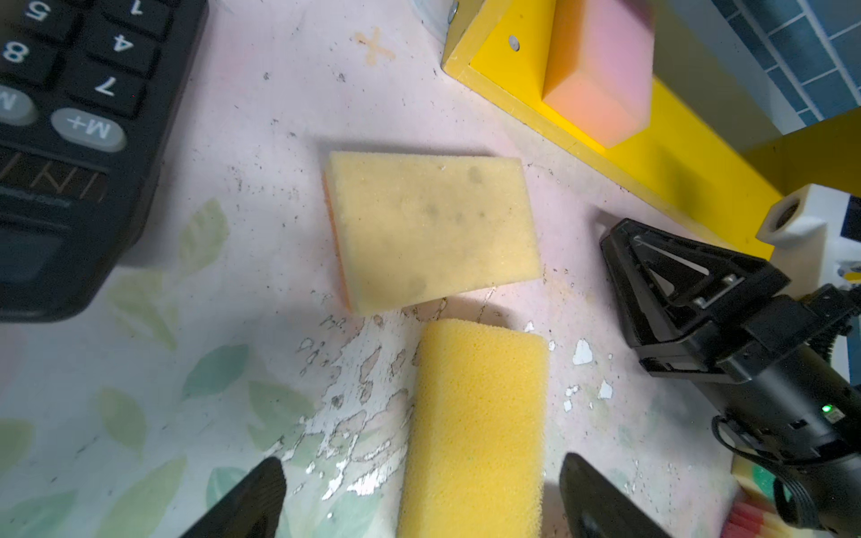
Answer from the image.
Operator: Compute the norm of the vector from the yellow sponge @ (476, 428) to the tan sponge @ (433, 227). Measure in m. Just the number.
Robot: 0.094
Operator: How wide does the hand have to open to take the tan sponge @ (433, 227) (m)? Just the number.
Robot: 0.068
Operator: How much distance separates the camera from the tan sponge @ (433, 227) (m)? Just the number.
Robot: 0.152
